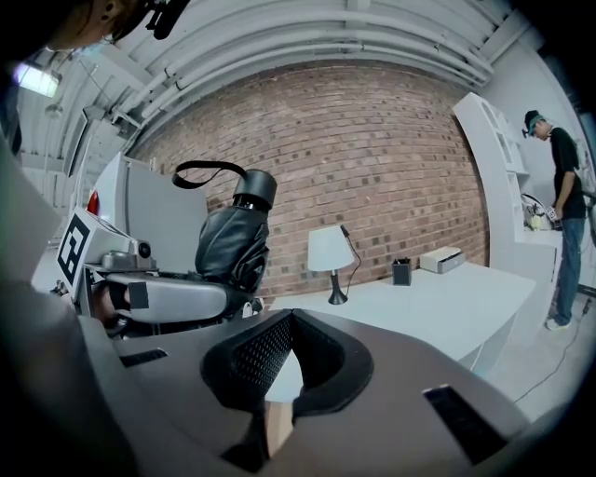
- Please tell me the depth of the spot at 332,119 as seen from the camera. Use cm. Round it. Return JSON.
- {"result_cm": 71}
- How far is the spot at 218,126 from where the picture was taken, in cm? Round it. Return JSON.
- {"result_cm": 79}
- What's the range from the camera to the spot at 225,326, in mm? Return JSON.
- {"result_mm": 71}
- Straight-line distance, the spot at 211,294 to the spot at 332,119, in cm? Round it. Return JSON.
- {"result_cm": 104}
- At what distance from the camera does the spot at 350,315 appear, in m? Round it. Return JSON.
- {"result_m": 0.50}
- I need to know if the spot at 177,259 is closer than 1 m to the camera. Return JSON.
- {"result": true}
